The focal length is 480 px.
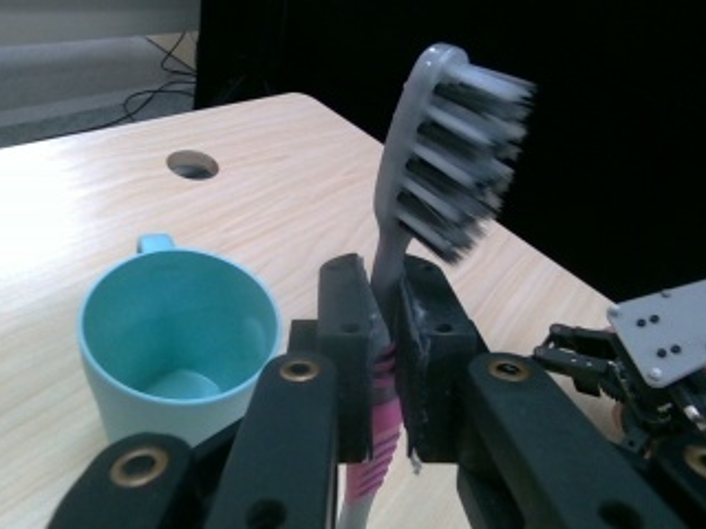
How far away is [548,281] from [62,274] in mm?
456

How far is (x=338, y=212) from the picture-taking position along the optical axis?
484 millimetres

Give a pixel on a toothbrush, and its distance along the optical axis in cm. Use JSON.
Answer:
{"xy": [442, 166], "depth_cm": 8.0}

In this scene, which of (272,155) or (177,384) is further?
(272,155)

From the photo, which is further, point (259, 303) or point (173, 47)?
point (173, 47)

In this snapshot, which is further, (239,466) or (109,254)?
(109,254)

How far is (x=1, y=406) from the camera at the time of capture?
25.0 centimetres

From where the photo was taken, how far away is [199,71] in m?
1.404

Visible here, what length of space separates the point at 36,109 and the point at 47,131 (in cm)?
11.6

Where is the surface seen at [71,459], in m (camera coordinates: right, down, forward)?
(-0.148, 0.103, 0.243)

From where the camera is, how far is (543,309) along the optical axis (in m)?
0.481

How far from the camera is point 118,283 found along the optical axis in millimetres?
219

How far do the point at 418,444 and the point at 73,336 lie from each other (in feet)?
0.925

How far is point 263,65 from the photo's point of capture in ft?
4.864

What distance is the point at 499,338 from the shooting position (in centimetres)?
42.7

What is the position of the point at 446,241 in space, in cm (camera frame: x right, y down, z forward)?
(1.6, -0.4, 8.4)

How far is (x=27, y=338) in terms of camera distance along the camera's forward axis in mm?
281

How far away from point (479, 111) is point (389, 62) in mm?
1200
